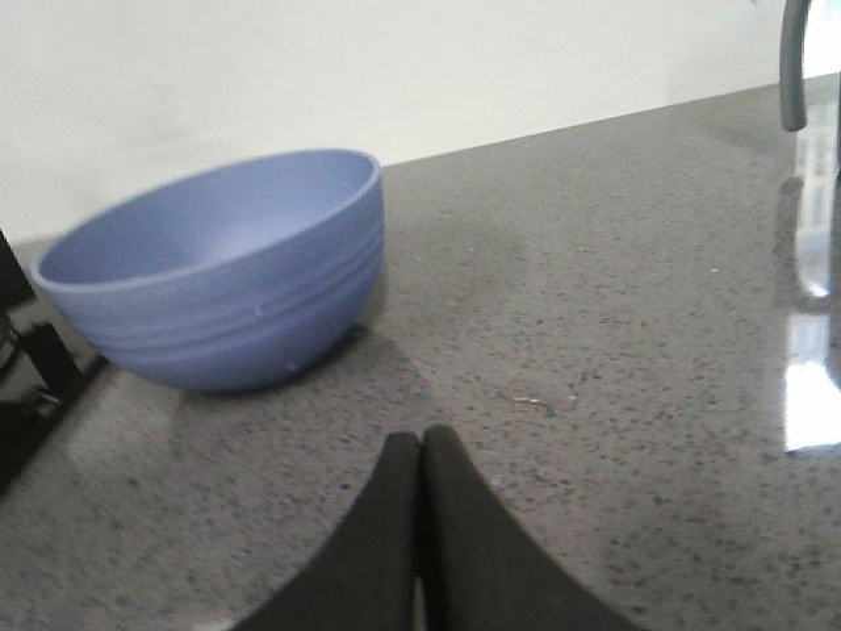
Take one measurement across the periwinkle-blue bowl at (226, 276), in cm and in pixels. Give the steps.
Actual size ~ 12.0 cm
Edge pixels: (74, 325), (383, 237)
Size in pixels = sqrt((383 - 74)**2 + (325 - 237)**2) = 321 px
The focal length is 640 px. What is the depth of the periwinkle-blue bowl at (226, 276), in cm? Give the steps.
Distance = focal length * actual size / size in pixels = 640 * 12.0 / 321 = 23.9 cm
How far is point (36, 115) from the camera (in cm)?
54.2
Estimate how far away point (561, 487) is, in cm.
19.6
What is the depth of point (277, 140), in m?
0.554
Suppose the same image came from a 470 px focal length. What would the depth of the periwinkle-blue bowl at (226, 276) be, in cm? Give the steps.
Distance = focal length * actual size / size in pixels = 470 * 12.0 / 321 = 17.6 cm
